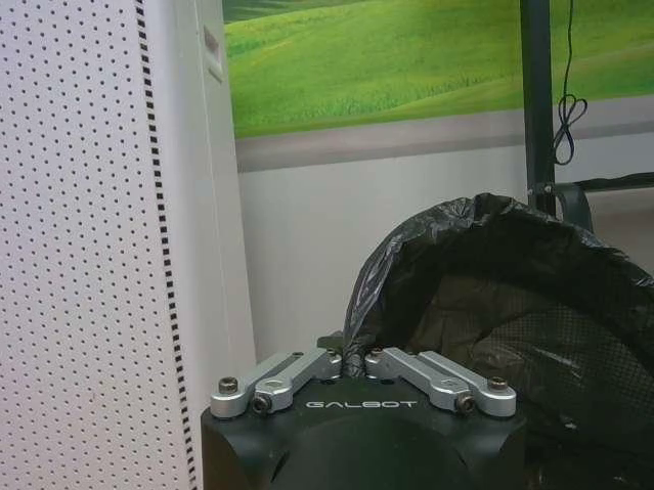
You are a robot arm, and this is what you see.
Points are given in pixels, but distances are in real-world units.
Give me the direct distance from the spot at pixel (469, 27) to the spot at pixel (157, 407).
Roughly 1.006 metres
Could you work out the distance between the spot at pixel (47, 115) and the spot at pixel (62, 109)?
Roughly 0.021 metres
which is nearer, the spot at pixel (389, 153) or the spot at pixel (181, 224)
The spot at pixel (181, 224)
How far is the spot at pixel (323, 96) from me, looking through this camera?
Roughly 0.984 metres
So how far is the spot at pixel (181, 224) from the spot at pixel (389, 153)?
Roughly 0.610 metres
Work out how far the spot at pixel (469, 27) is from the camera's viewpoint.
Roughly 0.943 metres
